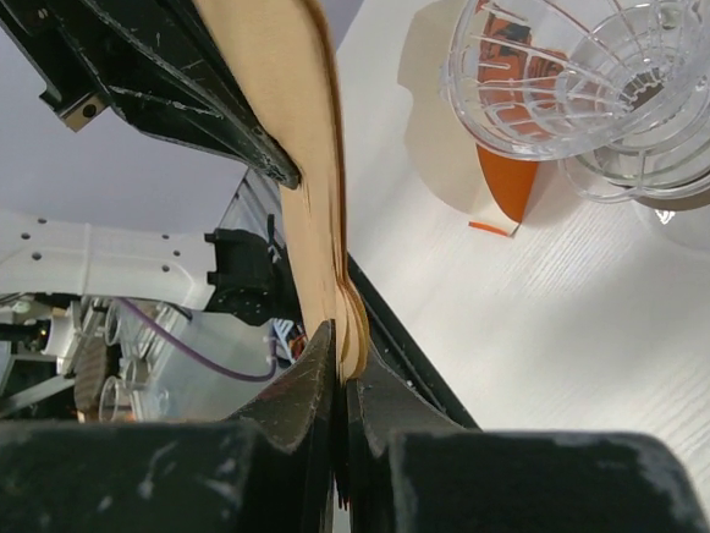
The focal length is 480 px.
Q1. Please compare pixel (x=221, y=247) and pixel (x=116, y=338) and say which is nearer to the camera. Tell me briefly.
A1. It's pixel (x=221, y=247).

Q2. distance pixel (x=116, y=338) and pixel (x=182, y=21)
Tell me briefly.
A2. It's about 116.4 centimetres.

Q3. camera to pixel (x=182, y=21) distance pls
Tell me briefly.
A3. Looks like 15.7 centimetres.

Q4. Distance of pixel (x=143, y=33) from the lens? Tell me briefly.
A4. 15.0 centimetres.

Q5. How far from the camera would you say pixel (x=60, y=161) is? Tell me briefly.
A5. Its depth is about 65.7 centimetres.

